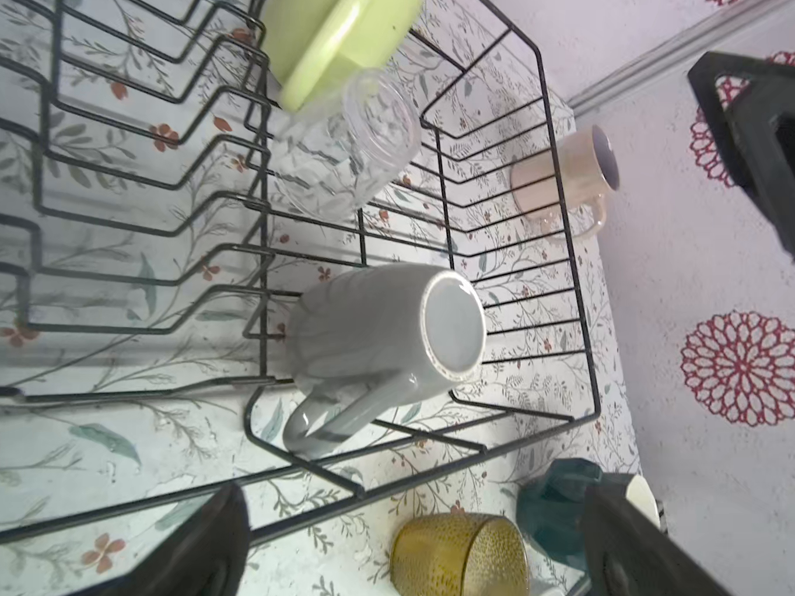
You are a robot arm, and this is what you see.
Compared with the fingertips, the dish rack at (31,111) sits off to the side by 19.3 cm left.
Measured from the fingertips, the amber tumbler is 17.7 cm away.
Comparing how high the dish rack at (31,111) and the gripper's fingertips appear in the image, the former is higher.
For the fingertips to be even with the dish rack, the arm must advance 14.4 cm.
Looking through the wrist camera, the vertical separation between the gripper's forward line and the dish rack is 7.2 cm up.
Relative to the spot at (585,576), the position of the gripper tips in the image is higher.
